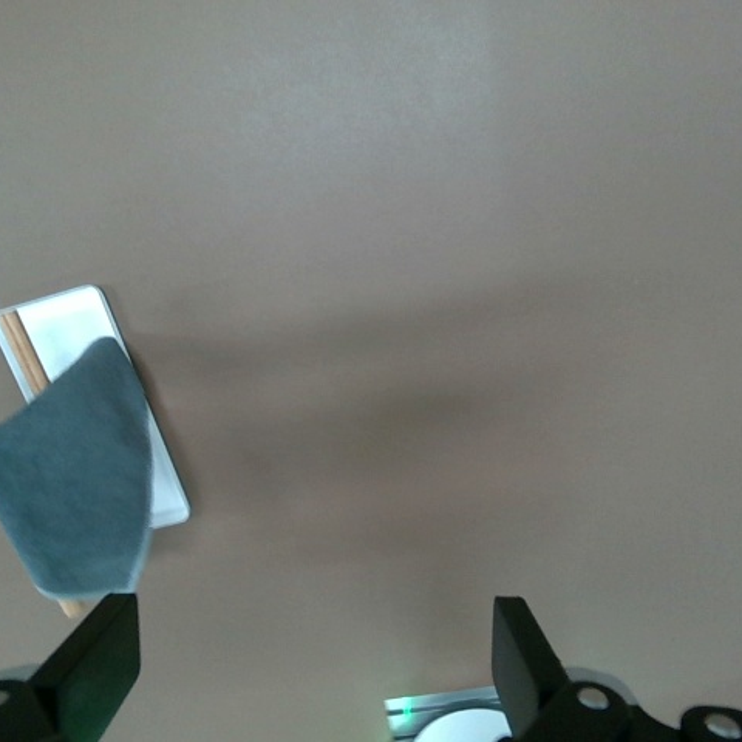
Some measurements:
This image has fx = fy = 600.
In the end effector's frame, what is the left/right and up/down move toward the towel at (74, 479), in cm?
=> 20.7 cm to the left / 4.2 cm down
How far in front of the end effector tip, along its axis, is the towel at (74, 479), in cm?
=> Roughly 29.1 cm
